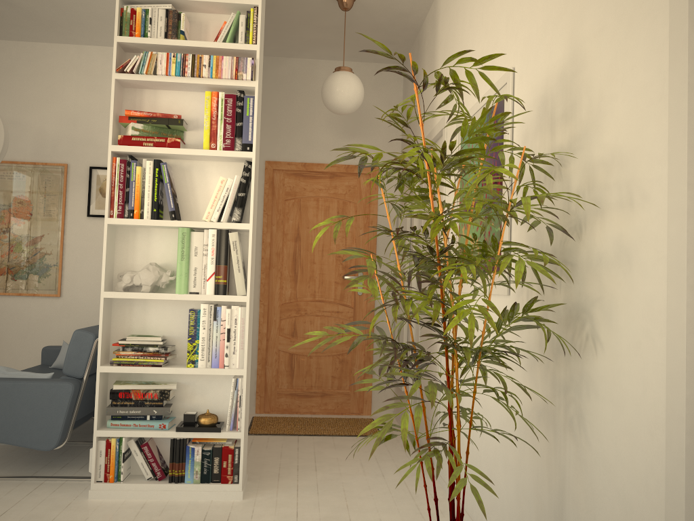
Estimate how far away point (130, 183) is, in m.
3.03
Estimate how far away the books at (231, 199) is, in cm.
307.9
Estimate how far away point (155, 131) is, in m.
3.03
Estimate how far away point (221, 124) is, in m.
3.08
